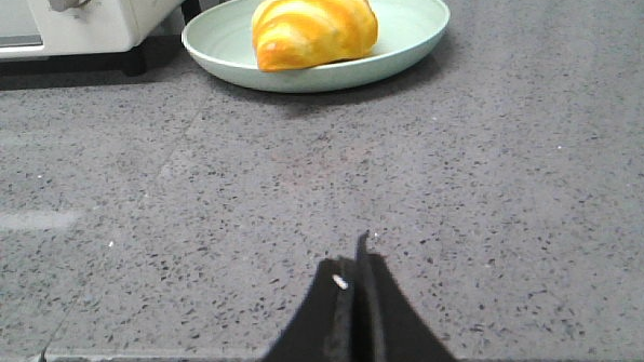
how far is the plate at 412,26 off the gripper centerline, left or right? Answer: My estimate is 49 millimetres right.
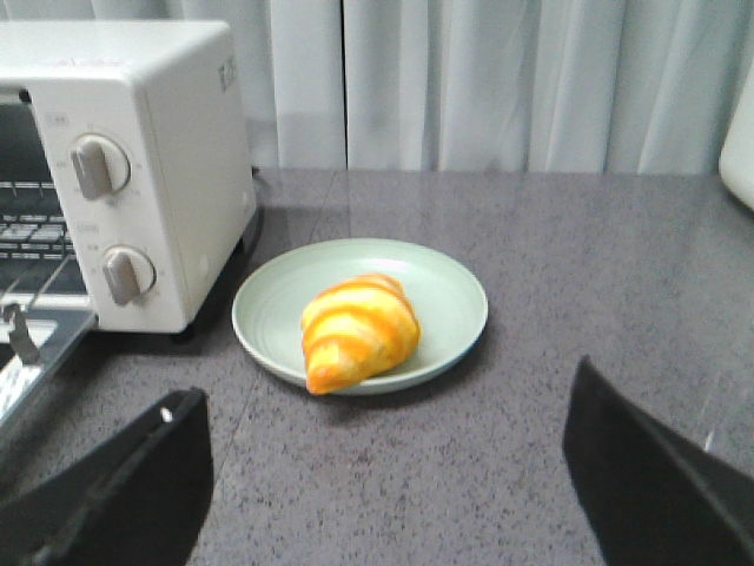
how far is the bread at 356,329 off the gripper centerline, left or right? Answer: My estimate is 16 millimetres left.
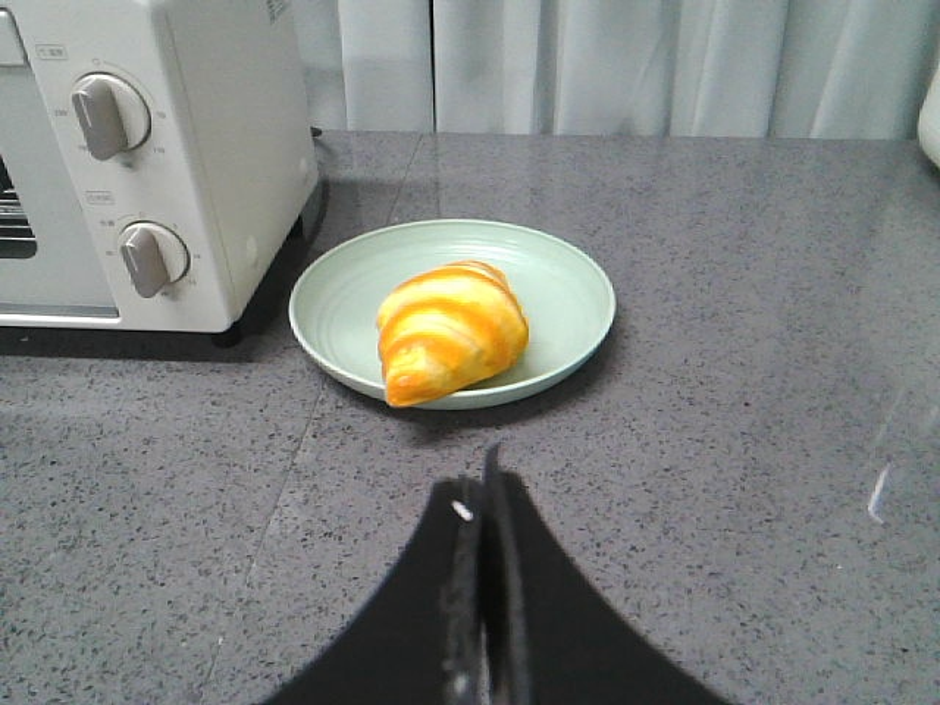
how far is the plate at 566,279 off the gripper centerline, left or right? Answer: My estimate is 61 millimetres right.
